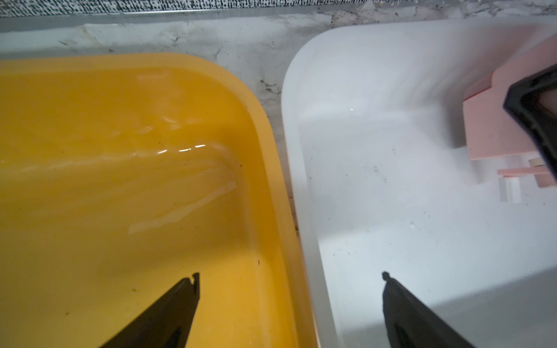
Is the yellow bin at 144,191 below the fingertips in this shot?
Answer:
no
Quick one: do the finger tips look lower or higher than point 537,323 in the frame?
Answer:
higher
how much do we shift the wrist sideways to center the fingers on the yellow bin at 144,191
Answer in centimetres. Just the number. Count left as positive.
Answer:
10.4
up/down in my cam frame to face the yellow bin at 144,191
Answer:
up
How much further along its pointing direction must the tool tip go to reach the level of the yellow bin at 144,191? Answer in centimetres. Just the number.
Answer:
6.1
